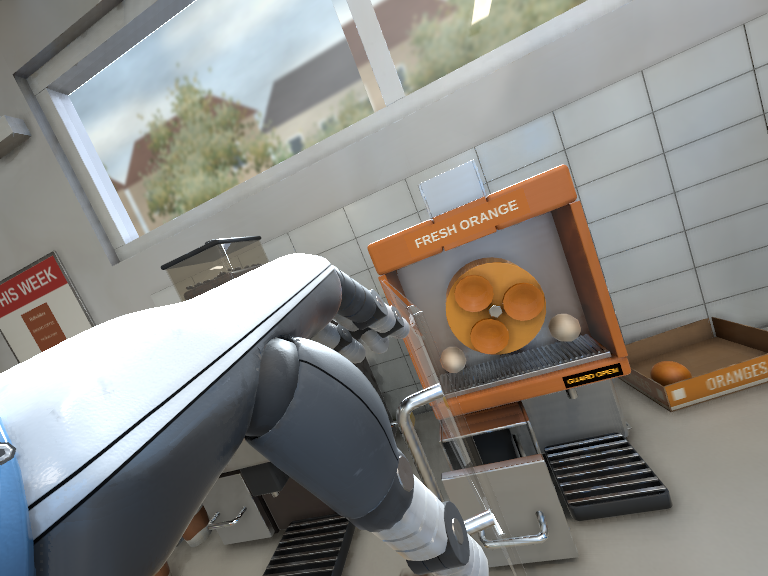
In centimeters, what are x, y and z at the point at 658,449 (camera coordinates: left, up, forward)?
(-51.8, -30.5, 59.1)

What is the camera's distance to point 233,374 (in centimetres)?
8.3

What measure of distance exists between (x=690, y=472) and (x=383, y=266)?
2.060 ft

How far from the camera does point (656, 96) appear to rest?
0.74 meters

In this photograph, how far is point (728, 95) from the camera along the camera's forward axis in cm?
71.3

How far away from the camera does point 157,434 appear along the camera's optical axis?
0.07 meters

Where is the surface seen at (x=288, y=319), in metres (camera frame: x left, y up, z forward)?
(0.034, -0.011, 0.113)

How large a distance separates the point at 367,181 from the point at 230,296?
86.7 cm

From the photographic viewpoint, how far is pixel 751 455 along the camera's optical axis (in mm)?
519

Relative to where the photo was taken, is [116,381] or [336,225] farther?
[336,225]

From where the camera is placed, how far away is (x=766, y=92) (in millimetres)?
699

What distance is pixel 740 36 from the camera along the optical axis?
688mm

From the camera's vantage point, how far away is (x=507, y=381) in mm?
563

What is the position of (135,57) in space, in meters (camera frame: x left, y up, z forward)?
(2.582, 2.395, 3.249)

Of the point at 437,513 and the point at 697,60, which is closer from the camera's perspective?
the point at 437,513

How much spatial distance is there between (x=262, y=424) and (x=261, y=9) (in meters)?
4.03

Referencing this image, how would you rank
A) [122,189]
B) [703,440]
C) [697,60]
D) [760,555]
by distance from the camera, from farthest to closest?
[122,189], [697,60], [703,440], [760,555]

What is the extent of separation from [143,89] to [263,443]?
4602 mm

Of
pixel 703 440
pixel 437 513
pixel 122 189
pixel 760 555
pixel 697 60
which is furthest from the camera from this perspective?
pixel 122 189

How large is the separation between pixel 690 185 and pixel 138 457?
1.10 m

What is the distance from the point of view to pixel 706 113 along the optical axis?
0.73m

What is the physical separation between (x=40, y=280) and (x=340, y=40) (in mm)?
2918
